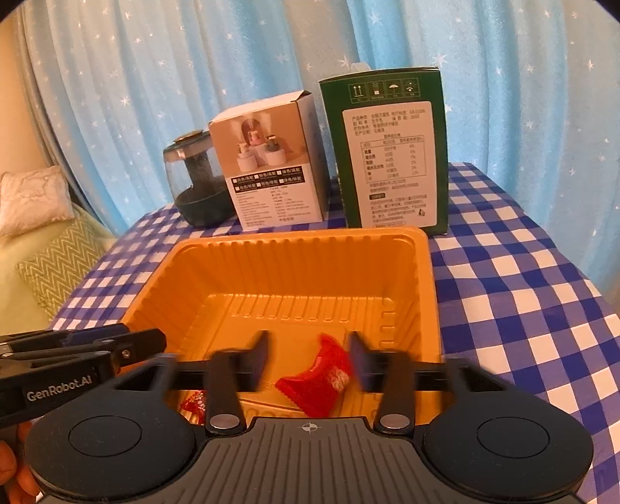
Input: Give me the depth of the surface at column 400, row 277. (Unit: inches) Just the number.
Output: 9.9
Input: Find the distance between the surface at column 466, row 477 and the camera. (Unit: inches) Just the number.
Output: 1.4
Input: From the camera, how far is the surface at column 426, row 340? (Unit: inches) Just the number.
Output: 6.4
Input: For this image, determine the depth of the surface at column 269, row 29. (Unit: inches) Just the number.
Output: 20.4
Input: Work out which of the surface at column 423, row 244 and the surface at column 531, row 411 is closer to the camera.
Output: surface at column 531, row 411
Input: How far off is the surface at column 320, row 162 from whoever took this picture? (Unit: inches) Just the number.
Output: 15.9
